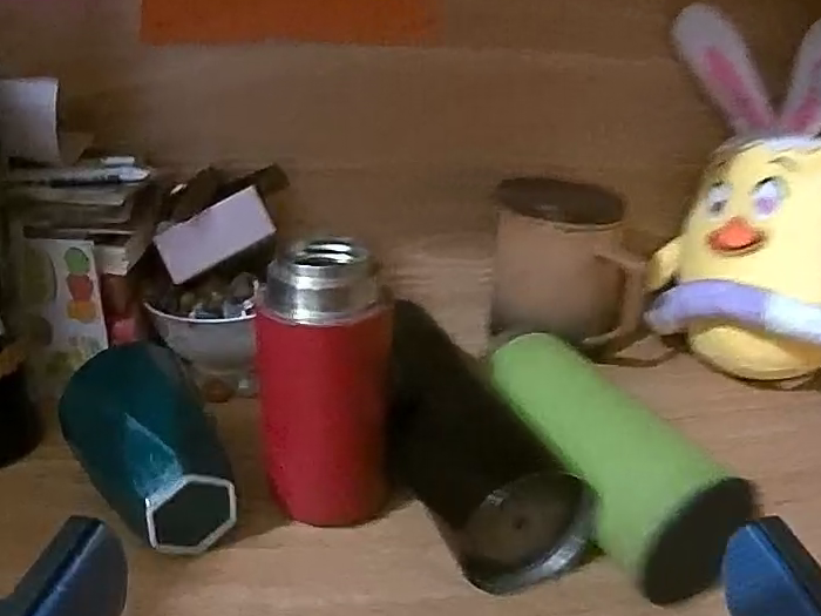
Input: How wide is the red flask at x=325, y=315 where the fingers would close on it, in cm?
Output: Approximately 5.7 centimeters.
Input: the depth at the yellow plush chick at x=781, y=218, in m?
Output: Looks like 0.433 meters.
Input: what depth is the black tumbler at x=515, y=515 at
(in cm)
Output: Estimated at 28.8 centimeters.
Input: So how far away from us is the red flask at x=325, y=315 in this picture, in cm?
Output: Depth: 29.5 centimeters.
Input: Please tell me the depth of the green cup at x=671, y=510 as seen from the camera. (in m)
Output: Close to 0.261 meters.
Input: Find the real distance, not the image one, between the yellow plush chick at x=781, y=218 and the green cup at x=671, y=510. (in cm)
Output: approx 26.3 centimeters
